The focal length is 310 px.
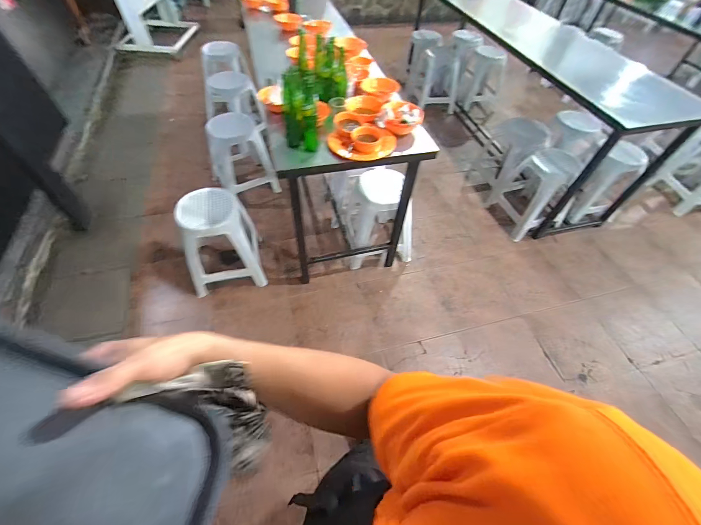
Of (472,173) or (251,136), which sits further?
(472,173)

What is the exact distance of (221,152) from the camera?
203.0cm

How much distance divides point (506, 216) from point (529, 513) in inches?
89.28

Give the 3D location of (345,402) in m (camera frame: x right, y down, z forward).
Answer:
(-0.005, 0.154, 0.334)

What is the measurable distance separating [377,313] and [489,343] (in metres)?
0.576

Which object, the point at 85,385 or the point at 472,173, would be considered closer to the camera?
the point at 85,385

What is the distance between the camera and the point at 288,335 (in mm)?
1535

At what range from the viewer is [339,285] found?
67.89 inches

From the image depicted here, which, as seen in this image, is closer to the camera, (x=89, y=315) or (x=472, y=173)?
(x=89, y=315)

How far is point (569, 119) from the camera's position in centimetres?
225.3

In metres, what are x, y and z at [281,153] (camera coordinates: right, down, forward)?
(-0.266, -0.419, 1.175)

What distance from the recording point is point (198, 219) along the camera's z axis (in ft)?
4.455

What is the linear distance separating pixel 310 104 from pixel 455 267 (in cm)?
131.9

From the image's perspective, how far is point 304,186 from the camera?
214.8 cm

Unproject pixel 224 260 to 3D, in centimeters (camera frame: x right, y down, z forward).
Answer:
(-75.7, -1.0, 183.6)

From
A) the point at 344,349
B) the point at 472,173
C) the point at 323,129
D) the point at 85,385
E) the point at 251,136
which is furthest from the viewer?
the point at 472,173

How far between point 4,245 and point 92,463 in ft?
7.305

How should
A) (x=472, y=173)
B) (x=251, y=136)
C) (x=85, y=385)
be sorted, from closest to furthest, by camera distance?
(x=85, y=385)
(x=251, y=136)
(x=472, y=173)

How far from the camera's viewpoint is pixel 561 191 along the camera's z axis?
184.1 centimetres

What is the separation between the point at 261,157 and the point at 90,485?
212.9 centimetres

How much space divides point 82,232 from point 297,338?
5.098ft

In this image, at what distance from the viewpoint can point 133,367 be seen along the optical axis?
0.269 metres

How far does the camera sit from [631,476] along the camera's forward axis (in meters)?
0.131
